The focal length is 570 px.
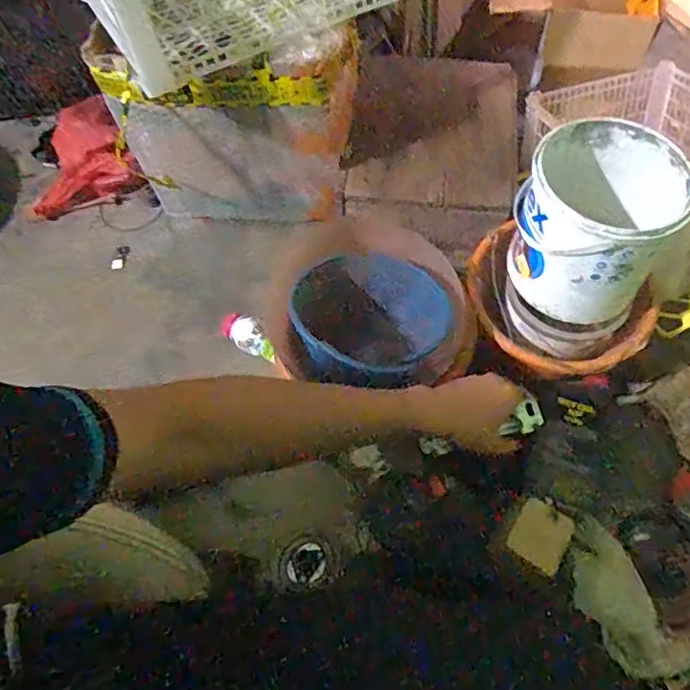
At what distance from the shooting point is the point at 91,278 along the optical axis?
996mm

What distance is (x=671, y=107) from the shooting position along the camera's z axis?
3.236 feet

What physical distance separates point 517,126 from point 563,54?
0.596ft

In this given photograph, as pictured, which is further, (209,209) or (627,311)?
(209,209)

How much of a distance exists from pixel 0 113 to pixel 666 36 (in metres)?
1.21

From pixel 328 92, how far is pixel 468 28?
1.408 ft

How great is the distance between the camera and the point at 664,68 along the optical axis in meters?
0.95

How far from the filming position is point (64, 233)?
1003 mm

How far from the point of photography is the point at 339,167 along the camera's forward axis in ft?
2.97

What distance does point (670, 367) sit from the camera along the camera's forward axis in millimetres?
824

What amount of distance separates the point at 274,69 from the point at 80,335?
21.83 inches

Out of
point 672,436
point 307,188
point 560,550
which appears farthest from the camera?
point 307,188

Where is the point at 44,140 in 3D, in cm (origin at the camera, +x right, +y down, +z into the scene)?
(-52.7, -36.7, 103.1)

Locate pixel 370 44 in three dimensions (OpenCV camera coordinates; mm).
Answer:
(37, -443, 792)

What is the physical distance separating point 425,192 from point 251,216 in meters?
0.30

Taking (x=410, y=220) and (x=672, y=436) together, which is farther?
(x=410, y=220)

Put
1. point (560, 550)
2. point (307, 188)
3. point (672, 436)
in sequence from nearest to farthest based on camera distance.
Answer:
point (560, 550)
point (672, 436)
point (307, 188)

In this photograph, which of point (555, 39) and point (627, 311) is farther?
point (555, 39)

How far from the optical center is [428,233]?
37.87 inches

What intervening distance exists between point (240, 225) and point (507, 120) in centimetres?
51.7

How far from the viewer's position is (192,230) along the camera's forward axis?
1.00 metres

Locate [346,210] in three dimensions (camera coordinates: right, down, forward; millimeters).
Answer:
(4, -229, 944)

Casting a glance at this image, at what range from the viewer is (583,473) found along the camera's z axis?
770 millimetres
